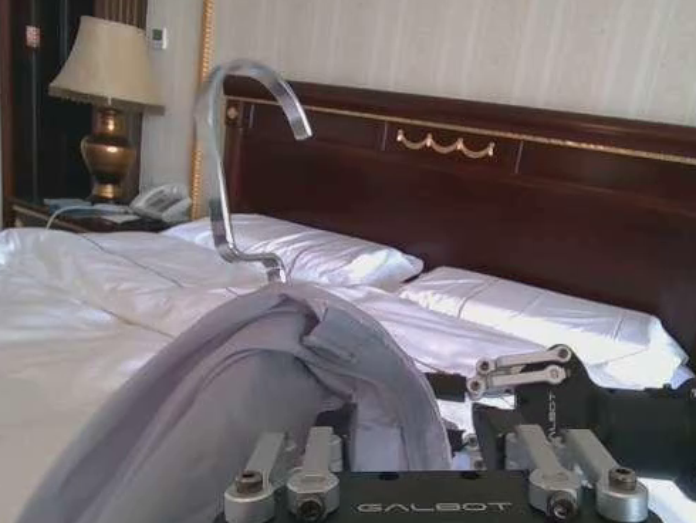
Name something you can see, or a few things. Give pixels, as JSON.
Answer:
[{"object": "grey cloth", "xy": [216, 431]}]

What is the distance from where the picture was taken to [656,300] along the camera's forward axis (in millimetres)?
1562

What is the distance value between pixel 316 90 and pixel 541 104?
824 millimetres

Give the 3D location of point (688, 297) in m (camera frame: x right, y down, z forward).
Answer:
(0.968, 0.102, 1.518)

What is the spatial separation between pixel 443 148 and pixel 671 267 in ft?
2.61

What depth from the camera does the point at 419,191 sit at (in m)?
1.94

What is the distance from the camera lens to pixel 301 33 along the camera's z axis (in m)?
2.19

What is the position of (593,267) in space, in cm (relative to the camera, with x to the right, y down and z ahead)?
(74.4, 1.9, 164.9)

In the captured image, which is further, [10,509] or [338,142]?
[338,142]

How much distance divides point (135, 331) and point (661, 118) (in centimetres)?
149.1

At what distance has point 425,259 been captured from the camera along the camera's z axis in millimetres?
1952

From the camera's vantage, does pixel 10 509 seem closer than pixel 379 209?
Yes

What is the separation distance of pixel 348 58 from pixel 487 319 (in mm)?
1193

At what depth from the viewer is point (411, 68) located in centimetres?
196.4

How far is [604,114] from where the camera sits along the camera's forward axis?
164.7 cm

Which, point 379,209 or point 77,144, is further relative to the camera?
point 77,144

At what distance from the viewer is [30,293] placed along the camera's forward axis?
4.141 feet

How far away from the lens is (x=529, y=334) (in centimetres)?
131.1
